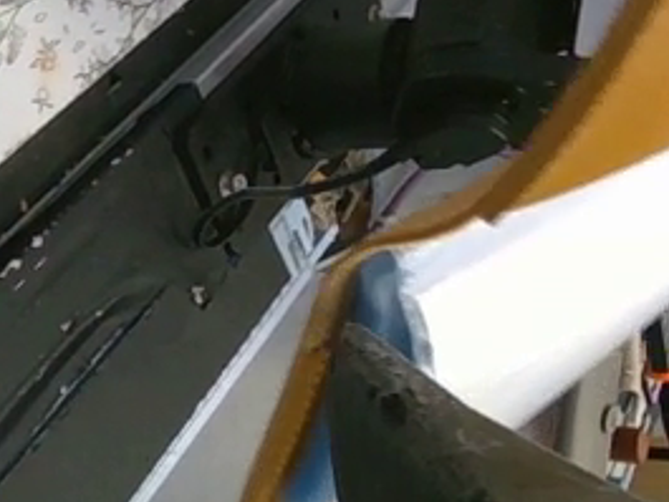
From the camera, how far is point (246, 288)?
1.725 ft

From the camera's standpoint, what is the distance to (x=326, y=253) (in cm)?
59.3

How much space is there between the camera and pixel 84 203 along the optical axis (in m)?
0.436

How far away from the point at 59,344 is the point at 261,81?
0.176 meters

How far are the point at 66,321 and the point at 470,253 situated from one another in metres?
0.310

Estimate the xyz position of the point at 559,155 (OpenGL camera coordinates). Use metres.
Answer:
(0.023, 0.010, -0.121)

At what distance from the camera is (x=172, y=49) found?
49.1cm

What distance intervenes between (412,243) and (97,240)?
319 millimetres

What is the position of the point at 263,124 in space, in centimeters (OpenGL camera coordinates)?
(-3.5, 6.1, -52.2)

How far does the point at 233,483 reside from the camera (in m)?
0.520

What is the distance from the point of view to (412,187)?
65.9cm

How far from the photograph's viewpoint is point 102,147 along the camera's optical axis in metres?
0.448

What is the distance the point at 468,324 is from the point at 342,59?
0.383 meters

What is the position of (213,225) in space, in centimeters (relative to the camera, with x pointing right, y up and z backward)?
(-5.7, 1.2, -49.8)

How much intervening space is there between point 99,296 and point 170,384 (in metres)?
0.058

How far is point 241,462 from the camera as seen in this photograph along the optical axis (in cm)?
52.6

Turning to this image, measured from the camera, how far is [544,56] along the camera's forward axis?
46.1 cm
